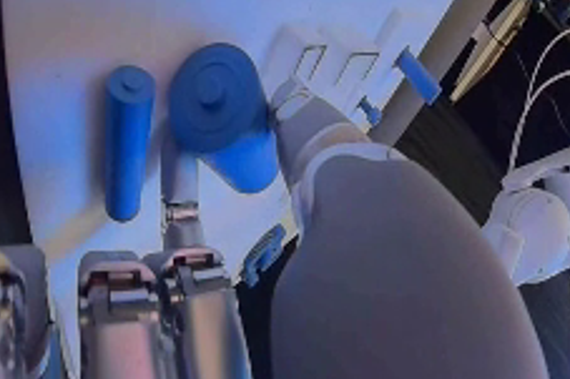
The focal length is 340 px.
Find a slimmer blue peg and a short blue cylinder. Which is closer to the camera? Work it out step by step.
Slimmer blue peg: pixel (129, 136), depth ≈ 9.4 cm
Short blue cylinder: pixel (222, 111), depth ≈ 11.8 cm
Depths: 9.4 < 11.8
Closer to the camera: slimmer blue peg
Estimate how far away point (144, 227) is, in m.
0.169
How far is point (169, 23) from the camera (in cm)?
9.7
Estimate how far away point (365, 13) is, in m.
0.186
